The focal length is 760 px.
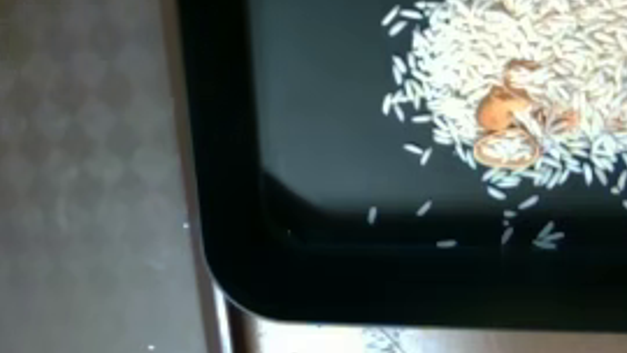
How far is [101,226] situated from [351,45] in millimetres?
113

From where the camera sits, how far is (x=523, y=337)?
263 mm

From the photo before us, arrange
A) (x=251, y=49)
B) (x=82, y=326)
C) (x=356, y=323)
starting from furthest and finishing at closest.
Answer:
(x=82, y=326)
(x=251, y=49)
(x=356, y=323)

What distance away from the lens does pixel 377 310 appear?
0.765 ft

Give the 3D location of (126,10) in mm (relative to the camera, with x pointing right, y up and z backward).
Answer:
(-62, 54, -252)

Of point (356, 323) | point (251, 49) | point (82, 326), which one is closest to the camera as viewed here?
point (356, 323)

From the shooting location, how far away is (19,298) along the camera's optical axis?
0.954ft

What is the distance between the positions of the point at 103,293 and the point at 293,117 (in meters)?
0.103

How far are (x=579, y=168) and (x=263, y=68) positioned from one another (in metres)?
0.105

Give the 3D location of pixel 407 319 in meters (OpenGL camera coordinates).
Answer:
(0.028, -0.044, -0.228)

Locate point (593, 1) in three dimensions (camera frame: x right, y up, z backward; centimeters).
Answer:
(7.9, 4.9, -22.1)

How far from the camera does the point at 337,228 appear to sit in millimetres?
260

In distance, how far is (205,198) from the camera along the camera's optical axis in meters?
0.232

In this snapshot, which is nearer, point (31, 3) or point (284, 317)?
point (284, 317)

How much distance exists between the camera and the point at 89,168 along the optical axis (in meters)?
0.270

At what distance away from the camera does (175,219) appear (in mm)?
270

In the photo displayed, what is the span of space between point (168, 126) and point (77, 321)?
9.0cm

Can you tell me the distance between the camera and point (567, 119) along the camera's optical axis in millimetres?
234

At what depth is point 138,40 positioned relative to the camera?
10.01 inches

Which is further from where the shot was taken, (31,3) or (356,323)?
(31,3)

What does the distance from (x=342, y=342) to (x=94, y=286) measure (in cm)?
9.7
